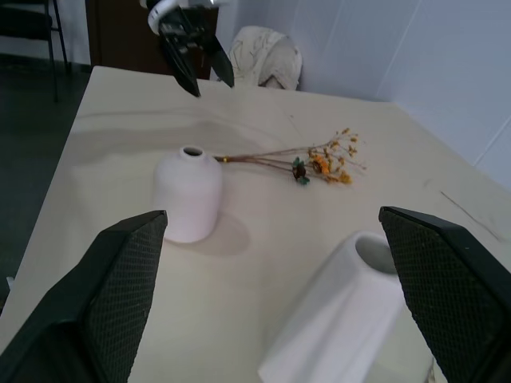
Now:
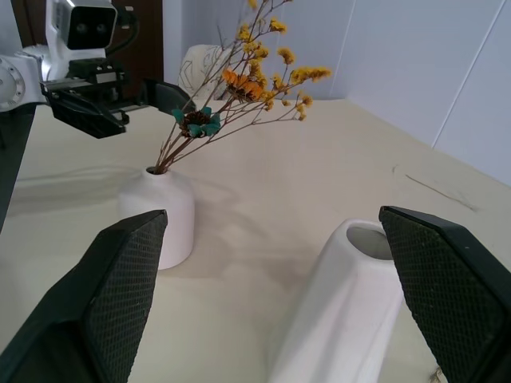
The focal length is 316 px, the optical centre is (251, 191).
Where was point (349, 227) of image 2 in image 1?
[359, 238]
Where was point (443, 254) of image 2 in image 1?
on the gripper
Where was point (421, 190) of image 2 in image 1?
[451, 209]
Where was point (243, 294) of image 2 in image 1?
[254, 279]
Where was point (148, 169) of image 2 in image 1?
[185, 149]
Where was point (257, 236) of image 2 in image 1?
[276, 227]
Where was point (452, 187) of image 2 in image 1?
[485, 212]
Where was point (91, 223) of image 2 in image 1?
[127, 190]
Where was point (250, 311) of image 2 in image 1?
[257, 296]
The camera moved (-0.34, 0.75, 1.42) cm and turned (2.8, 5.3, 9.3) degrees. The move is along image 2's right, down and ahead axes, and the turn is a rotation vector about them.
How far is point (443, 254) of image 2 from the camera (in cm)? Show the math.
Match in image 1: it moves with the camera, so can't triangulate
Estimated depth ≈ 7.1 cm
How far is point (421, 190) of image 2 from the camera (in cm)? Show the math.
Match in image 1: (451, 209)
Lens distortion: small
Without the rotation = (451, 209) rotated by (-2.8, -5.3, -9.3) degrees = (414, 194)
Disparity in x = 414 - 421 = -7 px, too small to triangulate
Estimated depth ≈ 51.6 cm
